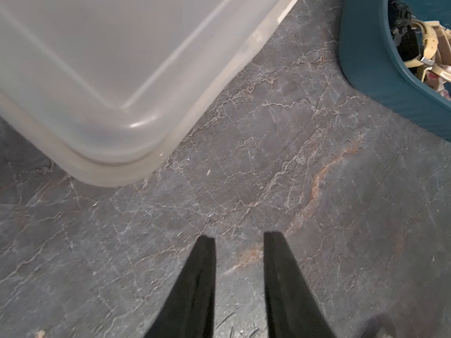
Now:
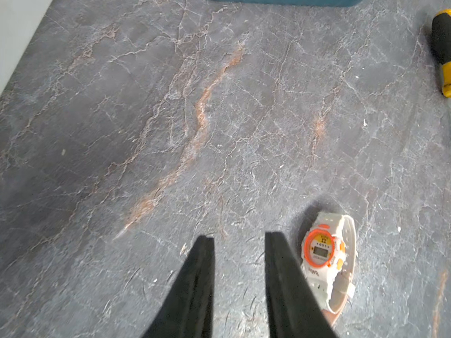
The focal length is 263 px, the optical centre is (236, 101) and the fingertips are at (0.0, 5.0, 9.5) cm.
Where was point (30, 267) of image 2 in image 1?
[155, 269]
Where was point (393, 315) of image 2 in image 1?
out of view
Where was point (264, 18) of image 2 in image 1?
[383, 120]
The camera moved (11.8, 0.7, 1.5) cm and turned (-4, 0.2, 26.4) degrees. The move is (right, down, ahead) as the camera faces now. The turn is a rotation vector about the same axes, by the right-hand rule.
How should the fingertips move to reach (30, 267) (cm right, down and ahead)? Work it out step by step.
Same point in image 1: (155, 269)
Lens distortion: small
With the camera's turn undone = (155, 269) rotated by (4, -0.2, -26.4) degrees = (233, 262)
Shift in x = 233 - 30 = 203 px
Pixels from centre = 233 - 236 = -3 px
Depth = (focal length * move right - pixels from centre * move ahead) / shift = (263 * 11.8 - (-3) * 1.5) / 203 = (3103.4 - (-4.5)) / 203 = 3107.9 / 203 = 15.3 cm
Right of the camera ≈ -12.0 cm
Down from the camera ≈ 9.1 cm
From the fingertips = (right, down, depth) - fingertips = (-12.0, 9.1, 15.3) - (0.0, 5.0, 9.5) = (-12.0, 4.1, 5.8) cm
Between the fingers? no
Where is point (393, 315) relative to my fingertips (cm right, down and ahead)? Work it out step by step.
Same point in image 1: out of view, so can't triangulate
Depth by eye ≈ 21.3 cm
Right of the camera ≈ 12.8 cm
Down from the camera ≈ 16.2 cm
From the fingertips = (right, down, depth) - fingertips = (12.8, 16.2, 21.3) - (0.0, 5.0, 9.5) = (12.8, 11.2, 11.8) cm
Between the fingers? no
